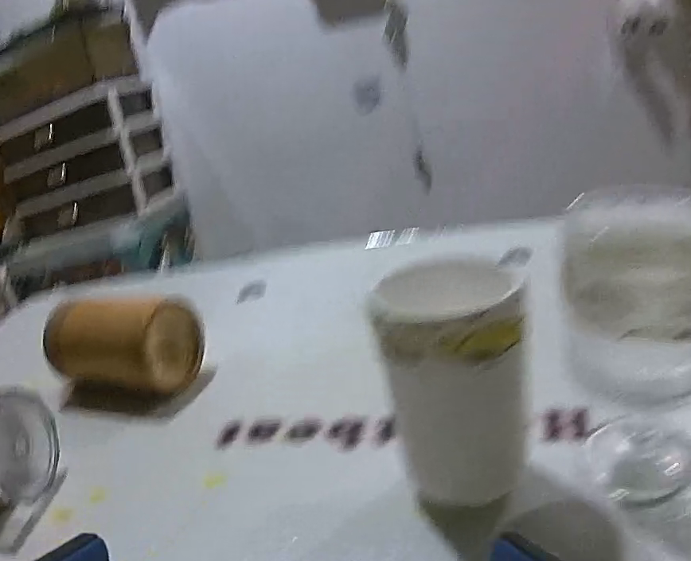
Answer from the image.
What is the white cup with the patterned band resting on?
It is standing on a white tabletop with dark red lettering.
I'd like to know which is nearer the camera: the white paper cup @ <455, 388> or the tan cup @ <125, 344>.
the white paper cup
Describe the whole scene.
A blurry view shows a white table with dark red lettering, holding a white cup, a tan cylinder and some clear glassware. Behind the table is a pale surface, and at the upper left there is a unit with dark drawers and light edges.
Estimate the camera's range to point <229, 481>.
30.7 cm
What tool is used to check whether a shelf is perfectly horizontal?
A spirit level.
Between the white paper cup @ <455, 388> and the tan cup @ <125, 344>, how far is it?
26.2 cm
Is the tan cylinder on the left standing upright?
No, the tan cylinder is lying on its side.
